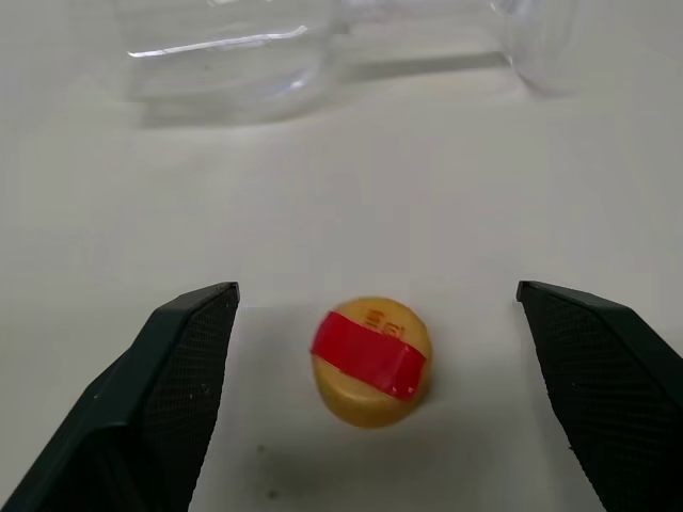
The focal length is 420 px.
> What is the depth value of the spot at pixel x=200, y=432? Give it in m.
~0.075m
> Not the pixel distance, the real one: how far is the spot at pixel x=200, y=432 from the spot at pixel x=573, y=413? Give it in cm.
~6.9cm
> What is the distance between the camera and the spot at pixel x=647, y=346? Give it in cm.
~6.6cm
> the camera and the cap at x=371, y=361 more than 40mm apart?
yes
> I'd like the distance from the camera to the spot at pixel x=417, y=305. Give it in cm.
~11.0cm
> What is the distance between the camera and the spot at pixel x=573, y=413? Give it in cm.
~8.0cm
